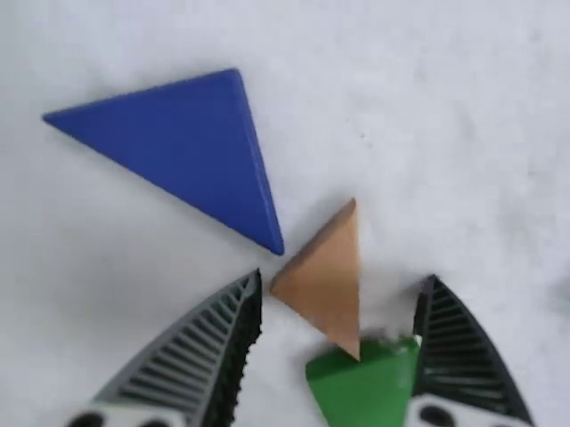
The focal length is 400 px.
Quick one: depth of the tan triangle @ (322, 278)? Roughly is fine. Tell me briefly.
I'd say 106 mm.
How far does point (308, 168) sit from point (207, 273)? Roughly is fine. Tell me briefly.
Around 41 mm, point to point.
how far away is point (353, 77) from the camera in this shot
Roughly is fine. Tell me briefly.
Looks like 94 mm.
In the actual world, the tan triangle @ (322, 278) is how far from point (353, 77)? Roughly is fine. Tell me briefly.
Roughly 51 mm in a straight line.
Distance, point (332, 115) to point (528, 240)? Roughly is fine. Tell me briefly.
approx 63 mm
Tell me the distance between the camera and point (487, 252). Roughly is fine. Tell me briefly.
Approximately 110 mm.
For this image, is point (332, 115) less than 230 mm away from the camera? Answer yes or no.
yes
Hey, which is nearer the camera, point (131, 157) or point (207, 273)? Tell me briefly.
The closer one is point (131, 157).
